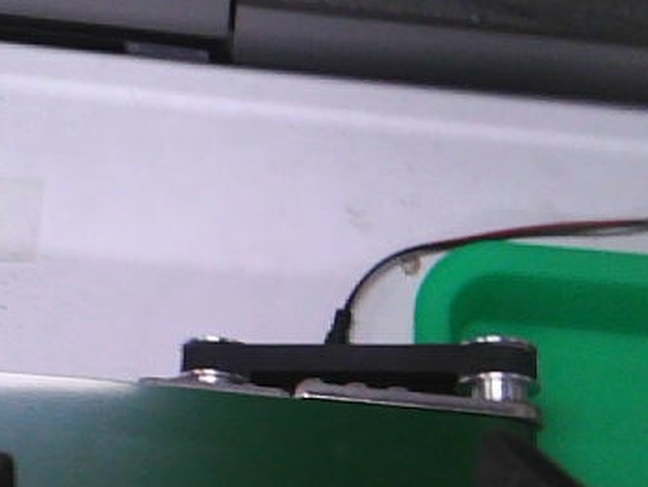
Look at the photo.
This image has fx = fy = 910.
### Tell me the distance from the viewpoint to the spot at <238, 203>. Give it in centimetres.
The spot at <238, 203> sits about 38.7 cm away.

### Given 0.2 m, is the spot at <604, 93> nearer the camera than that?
No

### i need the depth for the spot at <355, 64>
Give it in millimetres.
About 426 mm.

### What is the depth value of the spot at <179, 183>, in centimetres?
Looks like 38.7 cm.

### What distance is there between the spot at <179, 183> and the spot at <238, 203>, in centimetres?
roughly 2.7 cm

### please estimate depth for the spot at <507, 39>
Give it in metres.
Around 0.411 m.

